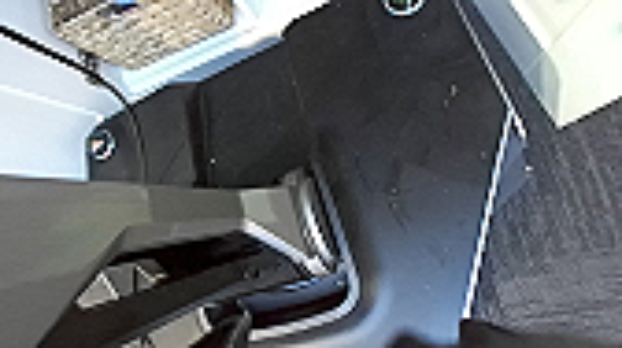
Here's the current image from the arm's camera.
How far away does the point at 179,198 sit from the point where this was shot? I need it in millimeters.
197mm

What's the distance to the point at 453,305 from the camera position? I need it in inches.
13.6in

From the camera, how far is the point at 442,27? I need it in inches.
16.0in

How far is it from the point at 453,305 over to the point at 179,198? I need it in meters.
0.307m

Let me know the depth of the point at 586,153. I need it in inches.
23.0in

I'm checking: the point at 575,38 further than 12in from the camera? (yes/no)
yes

